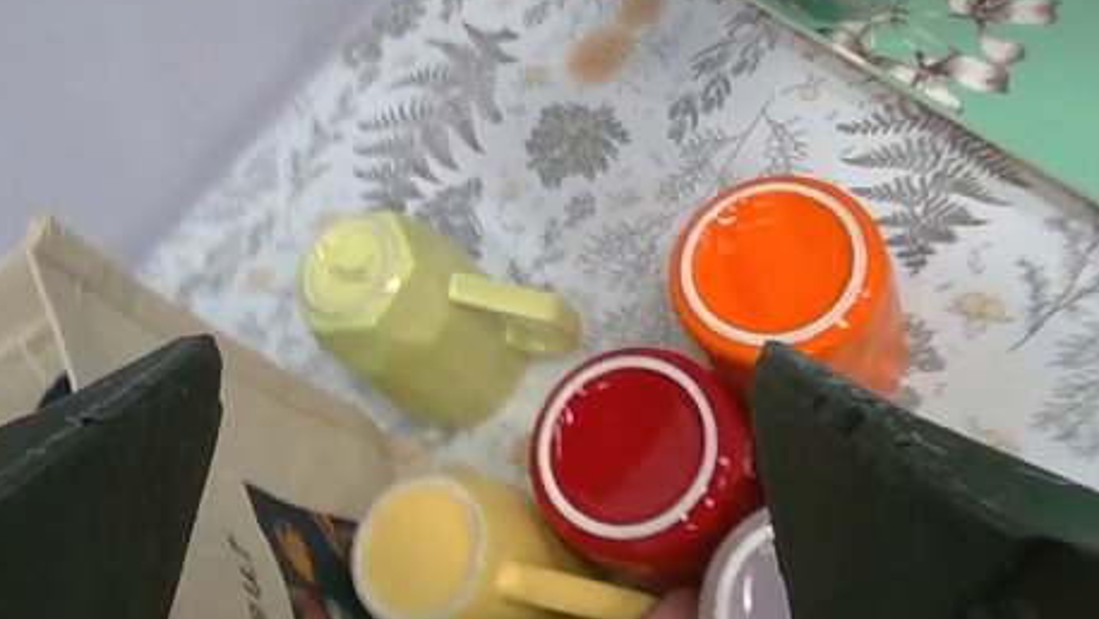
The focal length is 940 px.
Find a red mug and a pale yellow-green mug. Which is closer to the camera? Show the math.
Red mug: at (644, 481), depth ≈ 34.0 cm
Pale yellow-green mug: at (399, 305), depth ≈ 40.1 cm
Comparison: 34.0 < 40.1
Closer to the camera: red mug
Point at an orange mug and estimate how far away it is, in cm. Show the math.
Position in the image: (783, 260)
Edges: (670, 285), (893, 285)
Size in the image = 893 - 670 = 223 px
True size ≈ 8.2 cm
Distance from the camera = focal length × true size / size in the image = 940 × 8.2 / 223 = 34.6 cm
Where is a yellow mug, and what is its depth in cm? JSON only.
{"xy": [464, 569], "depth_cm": 33.4}
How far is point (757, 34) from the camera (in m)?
0.516
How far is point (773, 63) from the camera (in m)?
0.502
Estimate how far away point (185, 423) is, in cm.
13.4
